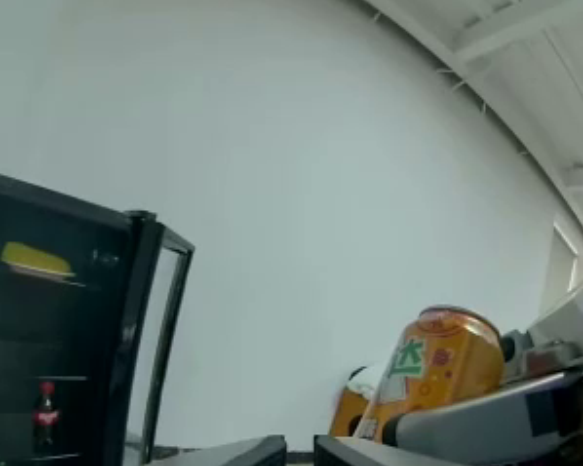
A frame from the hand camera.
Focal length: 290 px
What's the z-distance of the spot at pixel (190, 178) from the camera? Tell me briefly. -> The camera is 1.19 metres from the spot at pixel (190, 178).
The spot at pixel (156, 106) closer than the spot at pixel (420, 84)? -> yes
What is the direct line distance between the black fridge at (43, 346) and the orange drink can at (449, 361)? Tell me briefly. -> About 0.85 metres apart.
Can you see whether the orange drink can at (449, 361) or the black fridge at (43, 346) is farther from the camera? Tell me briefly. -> The black fridge is the more distant one.
